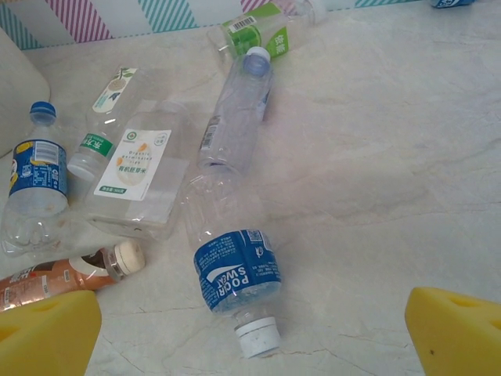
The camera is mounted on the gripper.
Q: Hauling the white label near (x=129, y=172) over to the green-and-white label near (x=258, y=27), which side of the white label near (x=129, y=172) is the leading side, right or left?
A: right
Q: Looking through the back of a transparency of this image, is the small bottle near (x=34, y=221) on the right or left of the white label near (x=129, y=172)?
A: right
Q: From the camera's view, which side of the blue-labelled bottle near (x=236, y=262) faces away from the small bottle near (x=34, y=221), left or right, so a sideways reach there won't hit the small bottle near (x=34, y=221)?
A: right
